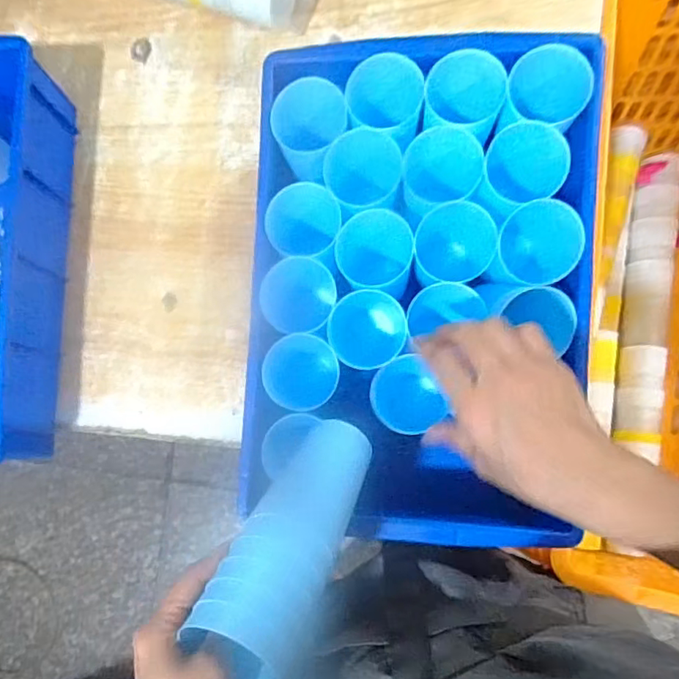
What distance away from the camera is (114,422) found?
55.9cm

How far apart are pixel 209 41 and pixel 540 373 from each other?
528 millimetres

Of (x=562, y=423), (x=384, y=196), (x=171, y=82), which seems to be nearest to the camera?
(x=562, y=423)

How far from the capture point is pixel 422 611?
0.418m

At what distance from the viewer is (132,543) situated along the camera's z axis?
1.218m

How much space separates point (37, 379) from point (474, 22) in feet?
1.857

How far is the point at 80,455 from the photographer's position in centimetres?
125.2

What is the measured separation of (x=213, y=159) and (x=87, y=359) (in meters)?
0.250

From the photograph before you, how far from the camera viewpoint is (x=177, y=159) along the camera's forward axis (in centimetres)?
62.5

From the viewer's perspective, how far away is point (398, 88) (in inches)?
20.04

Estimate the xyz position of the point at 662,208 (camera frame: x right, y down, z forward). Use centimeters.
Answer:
(45.6, -17.3, 89.9)

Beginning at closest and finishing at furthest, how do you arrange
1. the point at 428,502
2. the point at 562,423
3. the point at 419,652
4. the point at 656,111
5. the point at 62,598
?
the point at 562,423 < the point at 419,652 < the point at 428,502 < the point at 656,111 < the point at 62,598

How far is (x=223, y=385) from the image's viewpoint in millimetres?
563

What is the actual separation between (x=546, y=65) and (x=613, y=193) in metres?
0.432

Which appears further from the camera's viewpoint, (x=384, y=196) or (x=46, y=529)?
(x=46, y=529)

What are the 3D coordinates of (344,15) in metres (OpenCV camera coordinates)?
(-0.001, -0.329, 0.656)

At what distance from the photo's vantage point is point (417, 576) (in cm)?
46.9

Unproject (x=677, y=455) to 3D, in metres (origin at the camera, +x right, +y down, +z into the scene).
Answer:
(0.494, 0.183, 0.863)

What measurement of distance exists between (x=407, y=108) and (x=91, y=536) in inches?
46.16

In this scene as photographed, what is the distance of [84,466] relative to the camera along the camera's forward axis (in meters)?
1.250

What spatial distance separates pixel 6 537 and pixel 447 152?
4.386 ft

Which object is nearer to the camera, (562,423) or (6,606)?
(562,423)

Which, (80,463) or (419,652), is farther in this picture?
(80,463)
